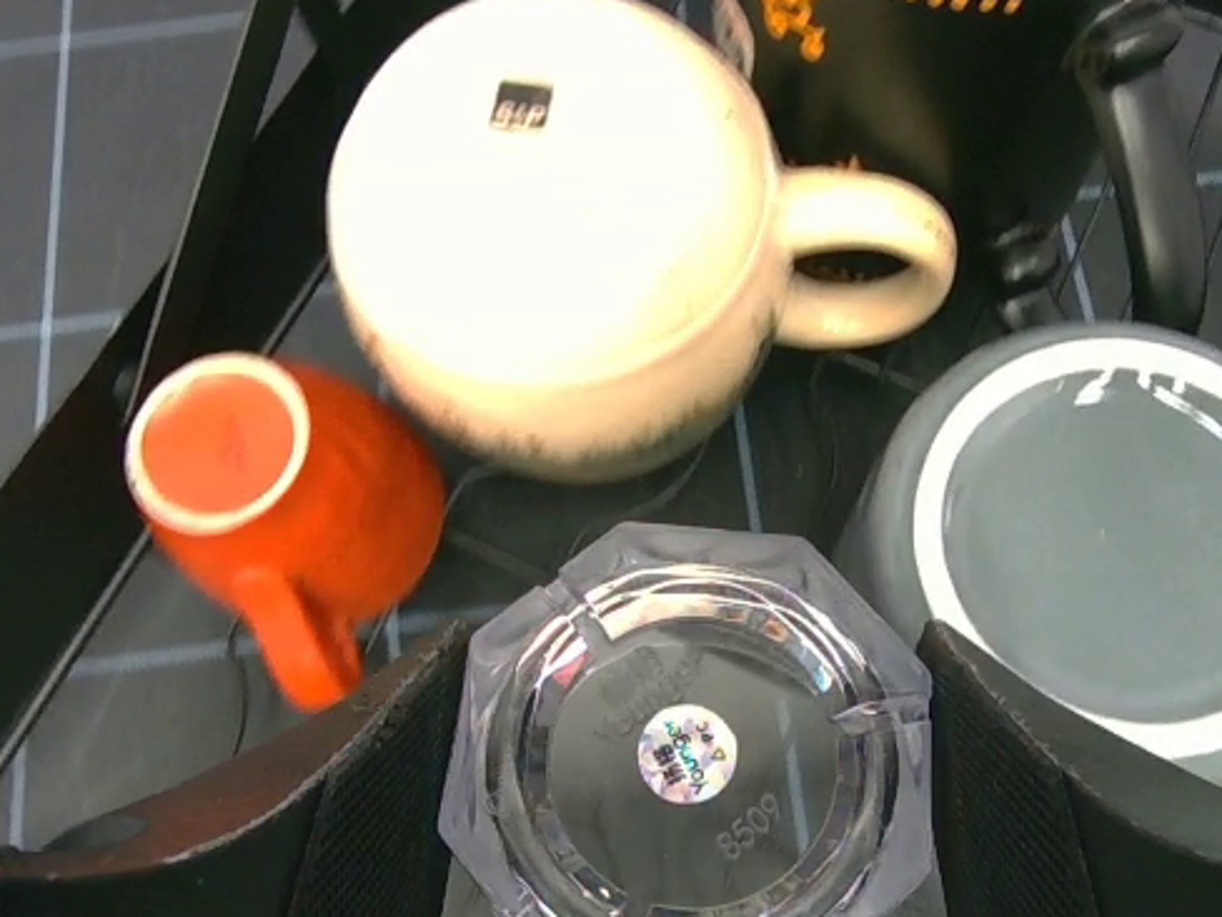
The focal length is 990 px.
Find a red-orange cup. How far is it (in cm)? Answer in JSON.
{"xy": [281, 484], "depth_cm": 20.2}
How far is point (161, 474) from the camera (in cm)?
20.1
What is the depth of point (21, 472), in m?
0.21
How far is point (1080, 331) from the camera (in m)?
0.17
